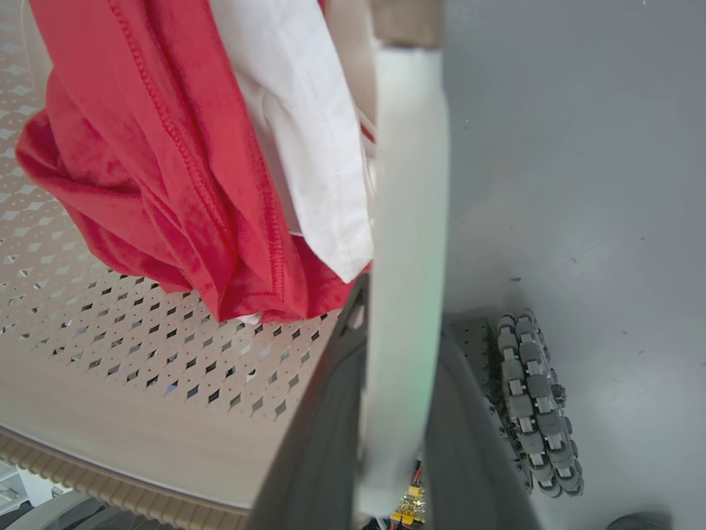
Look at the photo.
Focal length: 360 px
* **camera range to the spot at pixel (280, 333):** 21.4 cm
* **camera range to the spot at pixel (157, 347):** 22.1 cm
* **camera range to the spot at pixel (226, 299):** 20.6 cm
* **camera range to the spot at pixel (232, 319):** 21.9 cm
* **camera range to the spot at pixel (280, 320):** 21.6 cm
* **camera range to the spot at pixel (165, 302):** 24.1 cm
